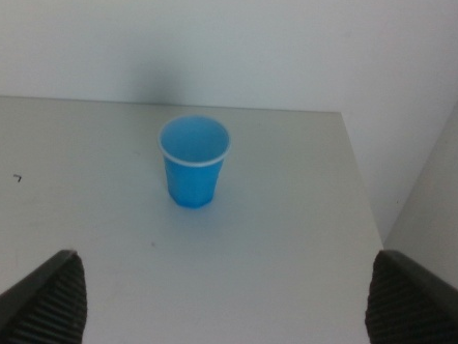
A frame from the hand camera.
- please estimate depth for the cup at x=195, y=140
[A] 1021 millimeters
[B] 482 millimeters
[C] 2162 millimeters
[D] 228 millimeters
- B
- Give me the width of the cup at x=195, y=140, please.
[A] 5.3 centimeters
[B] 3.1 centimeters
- A
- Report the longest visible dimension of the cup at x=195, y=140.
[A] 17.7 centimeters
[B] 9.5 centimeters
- B
